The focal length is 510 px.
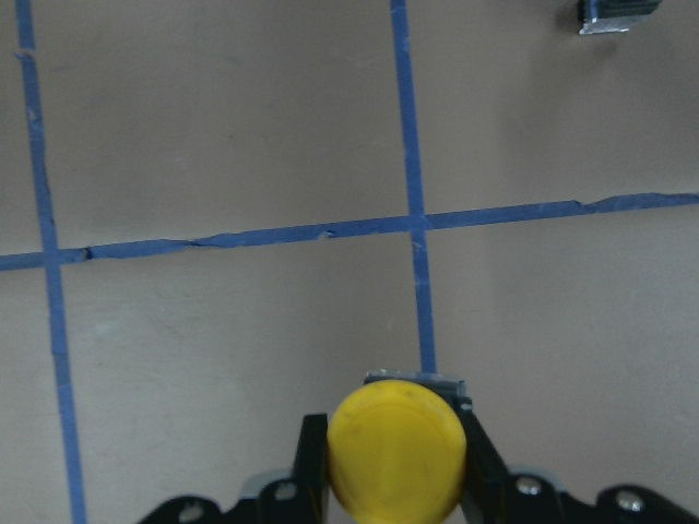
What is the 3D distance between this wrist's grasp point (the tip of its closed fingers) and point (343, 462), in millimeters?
30

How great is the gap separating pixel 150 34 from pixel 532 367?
329 mm

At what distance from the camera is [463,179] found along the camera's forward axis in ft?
1.081

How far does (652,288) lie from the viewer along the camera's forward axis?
0.335 m

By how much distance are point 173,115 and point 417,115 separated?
15.7 centimetres

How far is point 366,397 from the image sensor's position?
140mm

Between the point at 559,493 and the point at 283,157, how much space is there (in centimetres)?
26.2

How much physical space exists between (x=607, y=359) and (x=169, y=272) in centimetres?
29.5

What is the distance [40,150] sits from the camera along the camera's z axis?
0.326 meters

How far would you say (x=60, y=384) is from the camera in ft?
1.097

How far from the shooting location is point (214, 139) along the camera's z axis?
327 mm

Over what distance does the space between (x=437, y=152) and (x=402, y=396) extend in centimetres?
22.3

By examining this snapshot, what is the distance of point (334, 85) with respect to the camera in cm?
32.6

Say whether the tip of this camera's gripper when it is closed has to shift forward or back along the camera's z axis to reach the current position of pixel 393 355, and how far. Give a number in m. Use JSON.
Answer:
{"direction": "forward", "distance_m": 0.175}

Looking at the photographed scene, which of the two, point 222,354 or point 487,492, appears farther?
point 222,354

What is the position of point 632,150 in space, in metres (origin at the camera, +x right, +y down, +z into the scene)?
(0.183, -0.074, 0.329)

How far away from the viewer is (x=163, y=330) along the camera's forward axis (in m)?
0.333

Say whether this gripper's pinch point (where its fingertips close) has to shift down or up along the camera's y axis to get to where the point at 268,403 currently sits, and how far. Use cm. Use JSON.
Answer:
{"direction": "down", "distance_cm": 3.5}

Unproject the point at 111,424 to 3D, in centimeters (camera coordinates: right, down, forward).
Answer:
(-15.9, 10.6, 33.6)

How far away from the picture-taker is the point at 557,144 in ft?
1.077

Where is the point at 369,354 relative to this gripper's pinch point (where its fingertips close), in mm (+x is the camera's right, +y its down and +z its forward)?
(0, 2, 175)

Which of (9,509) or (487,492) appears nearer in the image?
(487,492)

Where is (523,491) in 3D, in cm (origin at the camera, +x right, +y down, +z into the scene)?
(3.7, 4.9, 11.0)

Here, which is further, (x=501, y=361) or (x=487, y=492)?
(x=501, y=361)

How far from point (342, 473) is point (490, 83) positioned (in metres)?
0.273
